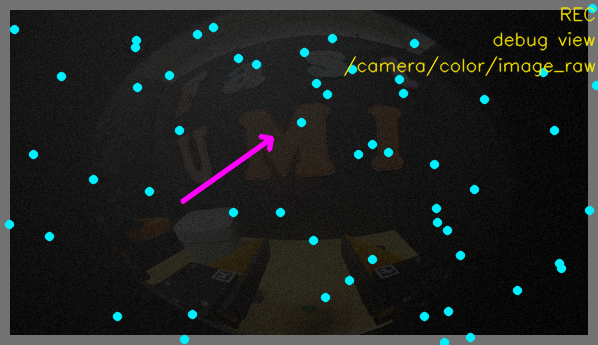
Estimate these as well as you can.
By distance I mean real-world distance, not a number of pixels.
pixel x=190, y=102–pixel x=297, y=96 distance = 58.1 cm
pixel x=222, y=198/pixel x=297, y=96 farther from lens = pixel x=222, y=198
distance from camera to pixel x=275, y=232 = 64.3 cm
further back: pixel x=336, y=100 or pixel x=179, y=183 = pixel x=179, y=183
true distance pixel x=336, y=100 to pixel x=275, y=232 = 70.7 cm
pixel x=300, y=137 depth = 51.7 cm
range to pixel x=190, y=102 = 49.9 cm
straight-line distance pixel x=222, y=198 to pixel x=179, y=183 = 27.9 cm
